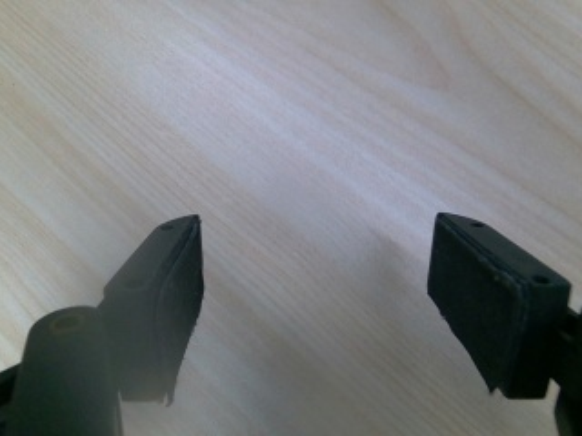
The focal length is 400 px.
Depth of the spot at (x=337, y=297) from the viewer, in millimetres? 136mm
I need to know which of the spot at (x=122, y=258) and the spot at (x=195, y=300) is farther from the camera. The spot at (x=122, y=258)
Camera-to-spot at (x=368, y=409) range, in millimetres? 132mm
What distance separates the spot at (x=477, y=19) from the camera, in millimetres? 141mm
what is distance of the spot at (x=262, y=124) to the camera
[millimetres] 143mm
